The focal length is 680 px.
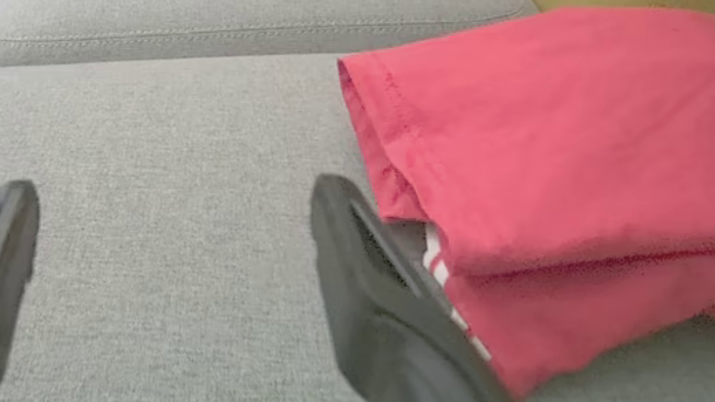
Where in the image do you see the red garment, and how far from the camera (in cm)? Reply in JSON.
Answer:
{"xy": [659, 146], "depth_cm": 26.2}

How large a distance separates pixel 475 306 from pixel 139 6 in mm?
477

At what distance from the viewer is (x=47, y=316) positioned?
0.233m

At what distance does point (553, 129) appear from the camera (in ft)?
0.884

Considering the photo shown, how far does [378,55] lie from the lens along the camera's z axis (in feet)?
1.056

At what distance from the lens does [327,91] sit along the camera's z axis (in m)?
0.403

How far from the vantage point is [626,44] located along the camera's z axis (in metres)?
0.305

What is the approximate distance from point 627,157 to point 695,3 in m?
0.397

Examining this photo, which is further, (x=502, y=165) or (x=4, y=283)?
(x=502, y=165)

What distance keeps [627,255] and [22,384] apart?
0.643 ft

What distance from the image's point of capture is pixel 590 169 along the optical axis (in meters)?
0.252

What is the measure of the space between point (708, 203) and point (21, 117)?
0.311 m

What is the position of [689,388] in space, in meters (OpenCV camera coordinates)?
(0.101, 0.058, 0.252)

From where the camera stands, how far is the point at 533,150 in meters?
0.263

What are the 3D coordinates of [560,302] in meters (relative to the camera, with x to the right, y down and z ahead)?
(0.059, 0.030, 0.234)

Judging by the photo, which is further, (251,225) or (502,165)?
(251,225)

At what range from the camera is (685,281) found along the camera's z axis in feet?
0.784
